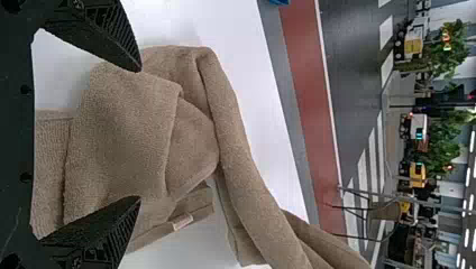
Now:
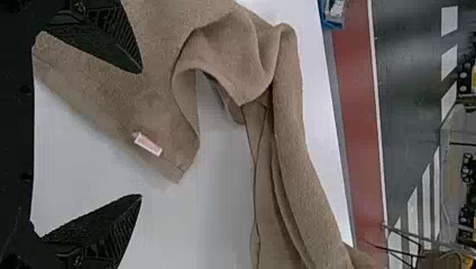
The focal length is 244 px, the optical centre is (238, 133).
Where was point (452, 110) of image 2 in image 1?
[390, 76]
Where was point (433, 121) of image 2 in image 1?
[375, 88]
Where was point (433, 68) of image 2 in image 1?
[373, 38]
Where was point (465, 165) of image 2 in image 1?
[402, 124]
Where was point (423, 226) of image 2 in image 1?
[371, 183]
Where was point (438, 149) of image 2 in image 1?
[380, 113]
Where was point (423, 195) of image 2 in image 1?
[370, 155]
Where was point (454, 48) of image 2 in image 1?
[389, 19]
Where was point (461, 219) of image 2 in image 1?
[400, 170]
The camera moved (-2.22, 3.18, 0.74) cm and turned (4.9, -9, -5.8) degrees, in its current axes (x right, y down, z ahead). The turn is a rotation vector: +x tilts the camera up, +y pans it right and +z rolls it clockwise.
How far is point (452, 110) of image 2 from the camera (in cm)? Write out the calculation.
In image 1: (390, 76)
Lens distortion: small
Without the rotation = (390, 76) rotated by (-4.9, 9, 5.8) degrees = (451, 111)
Disparity in x = 451 - 452 = -1 px, too small to triangulate
Depth ≈ 595.3 cm
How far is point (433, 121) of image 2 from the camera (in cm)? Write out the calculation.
In image 1: (375, 88)
Lens distortion: small
Without the rotation = (375, 88) rotated by (-4.9, 9, 5.8) degrees = (432, 123)
Disparity in y = 123 - 121 = 2 px, too small to triangulate
Depth ≈ 480.0 cm
